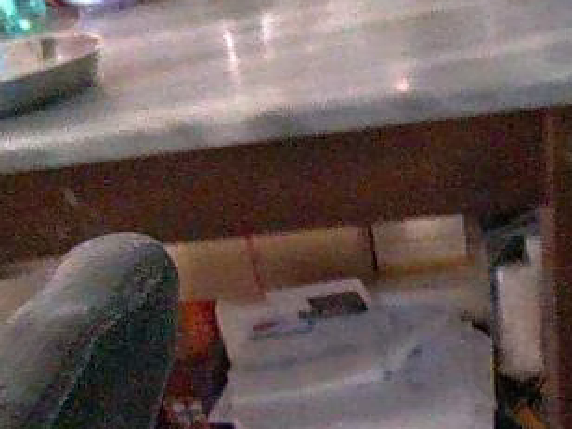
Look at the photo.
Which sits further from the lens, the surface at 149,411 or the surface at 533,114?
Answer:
surface at 533,114
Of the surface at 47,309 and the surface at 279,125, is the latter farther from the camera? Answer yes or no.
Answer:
yes
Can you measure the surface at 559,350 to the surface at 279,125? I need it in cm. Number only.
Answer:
26.4
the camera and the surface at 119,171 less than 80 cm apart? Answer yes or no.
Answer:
yes
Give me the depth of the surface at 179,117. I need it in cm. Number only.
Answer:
47.7
